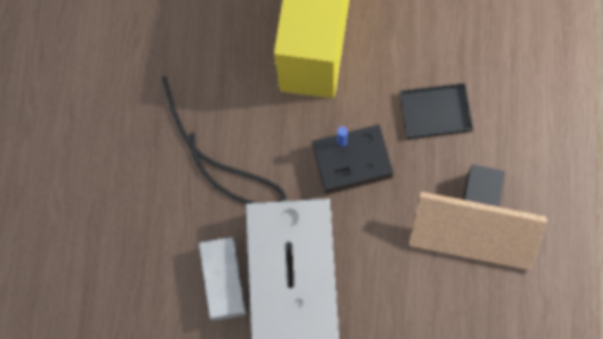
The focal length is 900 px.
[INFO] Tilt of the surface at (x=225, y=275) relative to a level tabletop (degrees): 0
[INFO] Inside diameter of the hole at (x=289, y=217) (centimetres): 2.2
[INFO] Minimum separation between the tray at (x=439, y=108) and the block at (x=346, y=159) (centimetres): 3.2
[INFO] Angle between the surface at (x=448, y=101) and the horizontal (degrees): 0
